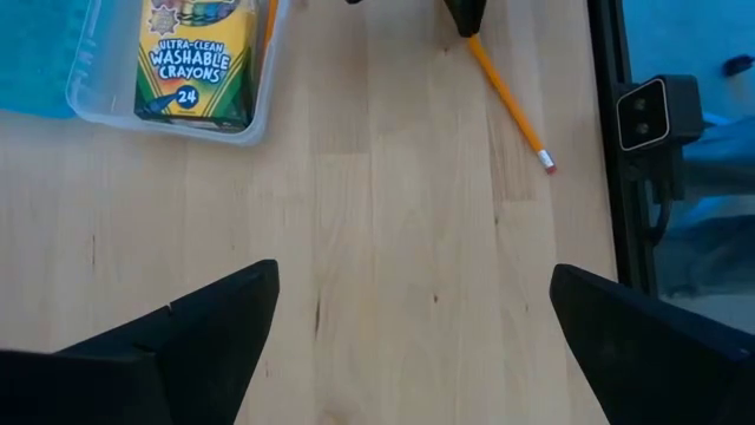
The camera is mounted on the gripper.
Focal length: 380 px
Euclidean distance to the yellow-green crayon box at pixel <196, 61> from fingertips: 23.6cm
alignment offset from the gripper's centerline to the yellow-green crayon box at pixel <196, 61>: left 13.6cm and up 6.6cm
